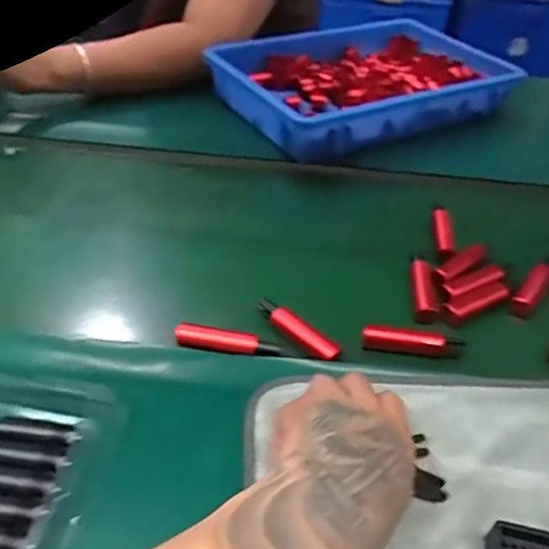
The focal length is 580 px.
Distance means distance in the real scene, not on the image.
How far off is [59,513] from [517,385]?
32.8 centimetres

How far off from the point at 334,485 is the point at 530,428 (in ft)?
0.731

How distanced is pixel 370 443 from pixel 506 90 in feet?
2.027

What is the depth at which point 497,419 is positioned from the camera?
1.350ft

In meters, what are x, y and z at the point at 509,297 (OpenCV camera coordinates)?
(0.208, 0.020, 0.512)

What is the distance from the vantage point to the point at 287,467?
255 millimetres

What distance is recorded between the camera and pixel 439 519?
35.5 centimetres

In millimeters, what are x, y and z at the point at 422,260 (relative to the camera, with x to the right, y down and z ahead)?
(141, -14, 551)

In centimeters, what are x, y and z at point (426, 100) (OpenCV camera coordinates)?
(17.9, -20.5, 68.2)

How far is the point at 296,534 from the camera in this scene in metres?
0.227

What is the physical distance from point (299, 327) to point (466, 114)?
46.4cm

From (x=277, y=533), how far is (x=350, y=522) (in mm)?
36

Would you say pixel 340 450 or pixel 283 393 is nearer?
pixel 340 450

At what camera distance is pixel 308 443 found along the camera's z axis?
0.933 feet

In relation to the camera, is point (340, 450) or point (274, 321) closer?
point (340, 450)

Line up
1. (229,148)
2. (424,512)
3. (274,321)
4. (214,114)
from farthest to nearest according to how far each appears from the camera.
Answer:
1. (214,114)
2. (229,148)
3. (274,321)
4. (424,512)

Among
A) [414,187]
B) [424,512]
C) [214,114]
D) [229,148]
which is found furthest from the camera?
[214,114]

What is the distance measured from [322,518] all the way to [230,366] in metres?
0.207

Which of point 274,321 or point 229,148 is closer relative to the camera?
point 274,321

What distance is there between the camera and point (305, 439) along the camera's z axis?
0.949 feet

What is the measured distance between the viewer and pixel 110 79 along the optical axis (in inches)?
28.77

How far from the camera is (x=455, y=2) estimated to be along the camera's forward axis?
2075 mm

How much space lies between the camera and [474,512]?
0.362m
